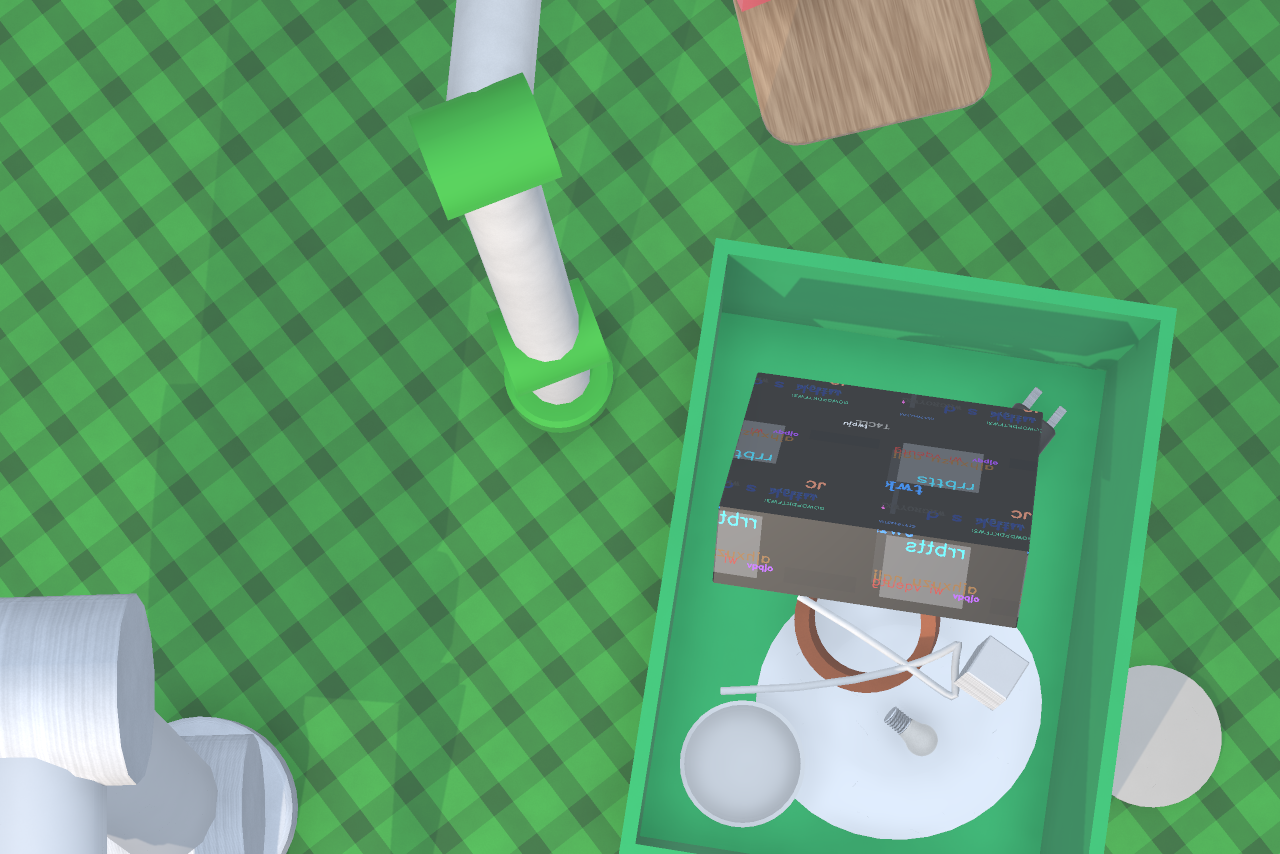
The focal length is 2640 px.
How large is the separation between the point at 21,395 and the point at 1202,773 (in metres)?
0.892

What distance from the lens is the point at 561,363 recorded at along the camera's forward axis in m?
1.711

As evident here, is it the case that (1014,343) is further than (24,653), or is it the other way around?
(1014,343)

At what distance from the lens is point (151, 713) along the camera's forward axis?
1.419 metres

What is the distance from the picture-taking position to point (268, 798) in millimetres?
1850

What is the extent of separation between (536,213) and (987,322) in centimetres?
44.9

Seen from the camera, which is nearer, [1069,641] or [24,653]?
[24,653]

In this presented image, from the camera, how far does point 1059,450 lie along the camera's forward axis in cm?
190.7

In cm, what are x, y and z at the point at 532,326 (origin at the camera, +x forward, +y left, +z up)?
(163.0, 6.6, 6.2)

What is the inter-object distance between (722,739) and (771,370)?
27.5 centimetres

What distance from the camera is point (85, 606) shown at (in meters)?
1.362

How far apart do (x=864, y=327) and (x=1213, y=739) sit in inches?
15.10

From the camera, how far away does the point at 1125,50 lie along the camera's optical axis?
6.391ft

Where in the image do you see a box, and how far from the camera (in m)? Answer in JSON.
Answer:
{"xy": [880, 499], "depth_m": 1.667}

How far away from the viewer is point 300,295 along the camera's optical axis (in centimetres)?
193.2

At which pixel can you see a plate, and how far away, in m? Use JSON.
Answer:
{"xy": [872, 755], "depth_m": 1.839}

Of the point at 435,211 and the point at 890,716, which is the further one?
the point at 435,211

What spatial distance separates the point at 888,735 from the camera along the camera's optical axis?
1.835 m

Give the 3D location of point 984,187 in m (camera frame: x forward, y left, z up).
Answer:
(1.936, -0.252, 0.175)
